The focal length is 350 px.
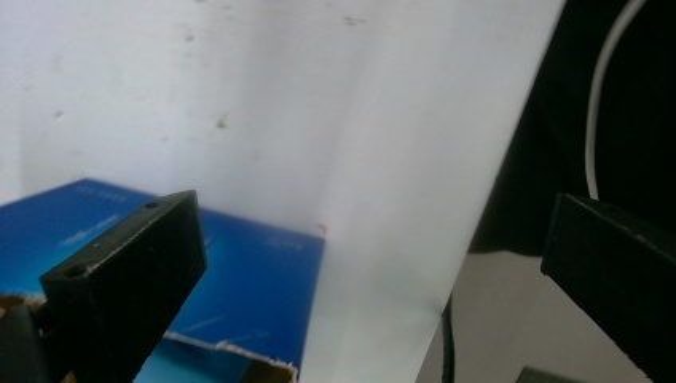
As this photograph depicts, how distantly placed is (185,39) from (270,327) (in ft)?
0.808

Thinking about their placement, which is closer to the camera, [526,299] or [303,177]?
[303,177]

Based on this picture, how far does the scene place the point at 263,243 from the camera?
308 mm

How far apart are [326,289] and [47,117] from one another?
31.7cm

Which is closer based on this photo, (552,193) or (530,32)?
(530,32)

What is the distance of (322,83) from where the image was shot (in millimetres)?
301

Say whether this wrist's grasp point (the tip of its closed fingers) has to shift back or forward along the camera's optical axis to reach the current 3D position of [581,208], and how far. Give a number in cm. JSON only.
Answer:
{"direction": "back", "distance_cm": 3.2}

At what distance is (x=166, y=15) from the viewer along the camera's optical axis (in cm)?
29.0

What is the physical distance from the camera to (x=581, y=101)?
1.199 feet

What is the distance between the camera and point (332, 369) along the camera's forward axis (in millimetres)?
401

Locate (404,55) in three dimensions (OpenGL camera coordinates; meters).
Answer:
(0.055, 0.115, -0.290)

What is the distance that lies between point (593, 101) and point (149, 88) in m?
0.442

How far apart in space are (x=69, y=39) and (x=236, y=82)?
150 millimetres

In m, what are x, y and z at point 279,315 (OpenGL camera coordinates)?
(-0.039, -0.081, -0.229)

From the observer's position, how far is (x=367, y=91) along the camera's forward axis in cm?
30.1

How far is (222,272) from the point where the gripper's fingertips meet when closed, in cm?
17.8

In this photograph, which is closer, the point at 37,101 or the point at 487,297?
the point at 37,101

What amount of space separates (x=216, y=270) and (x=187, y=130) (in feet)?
0.463

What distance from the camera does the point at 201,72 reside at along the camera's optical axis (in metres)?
0.303

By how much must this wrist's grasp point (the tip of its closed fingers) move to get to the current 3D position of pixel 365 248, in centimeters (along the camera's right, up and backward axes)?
(1.8, -4.9, -23.6)

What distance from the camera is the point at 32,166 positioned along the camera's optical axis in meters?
0.340

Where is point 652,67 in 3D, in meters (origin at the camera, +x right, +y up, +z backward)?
(0.302, 0.119, -0.330)

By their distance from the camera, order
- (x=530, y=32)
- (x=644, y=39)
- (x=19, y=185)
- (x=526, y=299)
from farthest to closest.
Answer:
(x=526, y=299) > (x=19, y=185) > (x=644, y=39) > (x=530, y=32)

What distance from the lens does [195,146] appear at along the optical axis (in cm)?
32.4

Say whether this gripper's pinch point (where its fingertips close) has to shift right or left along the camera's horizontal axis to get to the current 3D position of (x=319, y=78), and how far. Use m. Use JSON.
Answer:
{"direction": "left", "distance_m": 0.026}

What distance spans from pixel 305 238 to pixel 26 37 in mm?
303

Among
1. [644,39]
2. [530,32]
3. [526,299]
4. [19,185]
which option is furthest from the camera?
[526,299]
